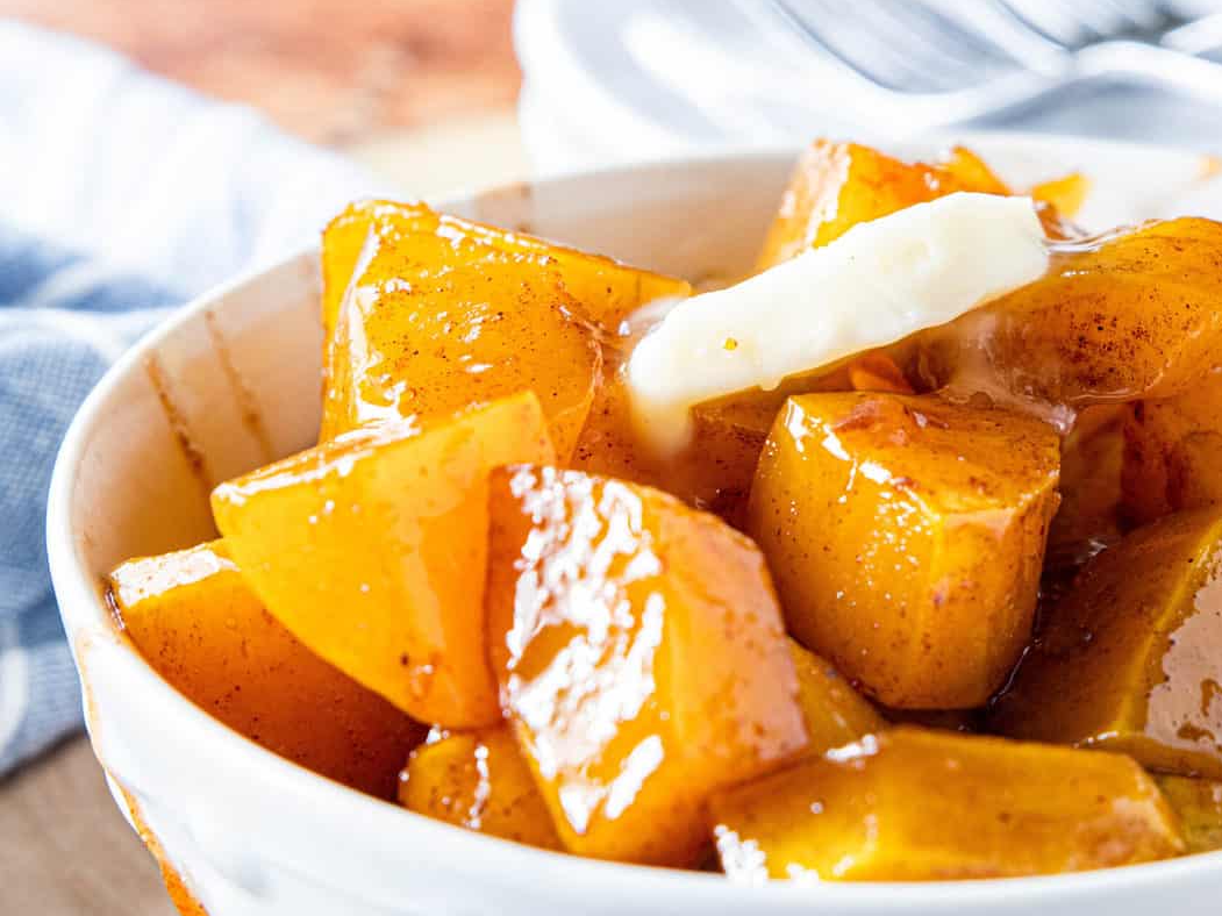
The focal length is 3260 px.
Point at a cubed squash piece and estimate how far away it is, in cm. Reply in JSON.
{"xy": [944, 814], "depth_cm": 26.9}
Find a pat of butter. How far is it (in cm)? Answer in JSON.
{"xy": [834, 302], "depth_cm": 31.6}
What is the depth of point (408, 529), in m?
0.291
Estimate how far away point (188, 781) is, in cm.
28.2
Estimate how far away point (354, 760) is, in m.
0.304
